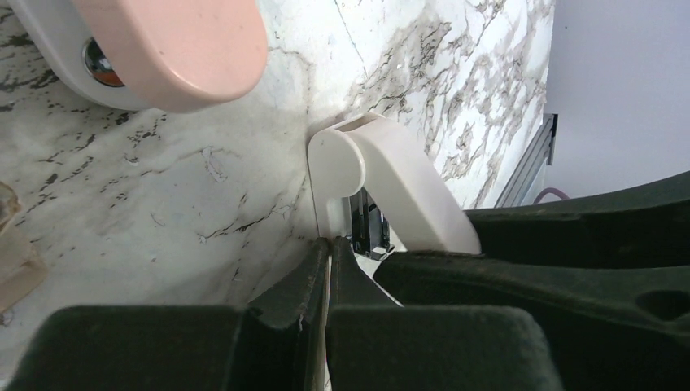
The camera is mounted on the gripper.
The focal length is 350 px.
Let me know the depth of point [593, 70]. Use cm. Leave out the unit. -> 46.0
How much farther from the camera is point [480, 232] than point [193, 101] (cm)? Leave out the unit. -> 7.5
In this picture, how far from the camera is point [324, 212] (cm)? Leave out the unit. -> 14.3
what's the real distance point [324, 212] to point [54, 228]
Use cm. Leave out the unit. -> 8.6
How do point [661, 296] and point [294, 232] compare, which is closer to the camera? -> point [661, 296]
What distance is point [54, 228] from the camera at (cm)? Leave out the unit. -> 7.7
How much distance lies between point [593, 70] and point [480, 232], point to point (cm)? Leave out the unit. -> 46.6
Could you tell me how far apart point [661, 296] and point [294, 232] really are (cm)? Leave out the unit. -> 11.0
